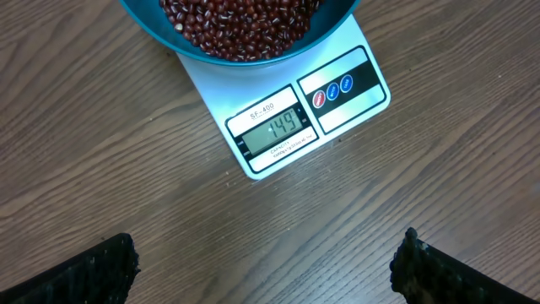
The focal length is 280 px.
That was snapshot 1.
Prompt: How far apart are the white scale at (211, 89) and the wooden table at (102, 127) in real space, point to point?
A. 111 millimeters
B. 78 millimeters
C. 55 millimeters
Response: A

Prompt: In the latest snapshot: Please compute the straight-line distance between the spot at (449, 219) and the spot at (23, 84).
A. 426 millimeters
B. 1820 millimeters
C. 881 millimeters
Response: A

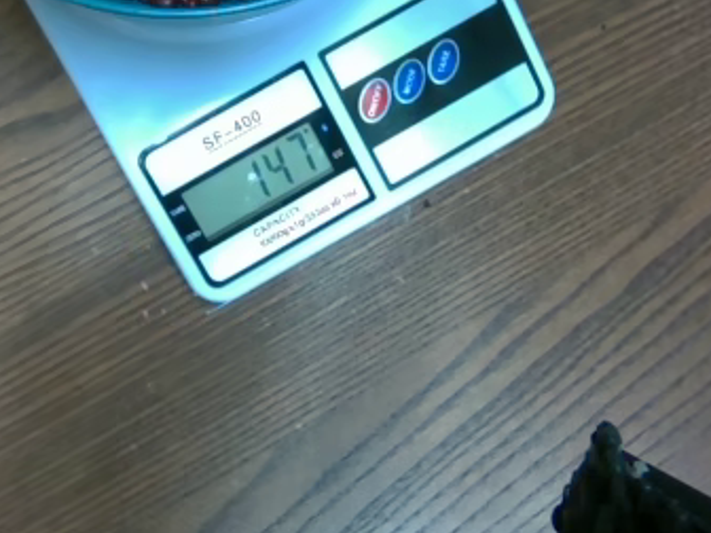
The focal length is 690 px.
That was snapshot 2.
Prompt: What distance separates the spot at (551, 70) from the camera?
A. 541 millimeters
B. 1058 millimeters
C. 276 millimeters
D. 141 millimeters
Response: C

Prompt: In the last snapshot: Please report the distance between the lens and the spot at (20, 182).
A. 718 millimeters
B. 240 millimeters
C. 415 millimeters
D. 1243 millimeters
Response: B

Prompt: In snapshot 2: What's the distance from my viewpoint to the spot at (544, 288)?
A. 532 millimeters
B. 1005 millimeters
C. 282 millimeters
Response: C

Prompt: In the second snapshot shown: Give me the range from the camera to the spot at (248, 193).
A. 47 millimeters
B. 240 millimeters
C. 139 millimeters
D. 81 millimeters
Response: B

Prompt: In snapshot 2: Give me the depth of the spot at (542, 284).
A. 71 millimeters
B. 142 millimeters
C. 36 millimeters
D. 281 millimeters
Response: D

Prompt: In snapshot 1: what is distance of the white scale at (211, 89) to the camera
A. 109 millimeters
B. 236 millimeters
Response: B

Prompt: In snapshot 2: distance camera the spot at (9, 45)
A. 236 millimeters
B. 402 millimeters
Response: A

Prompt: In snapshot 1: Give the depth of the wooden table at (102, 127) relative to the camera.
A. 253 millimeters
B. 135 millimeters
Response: A

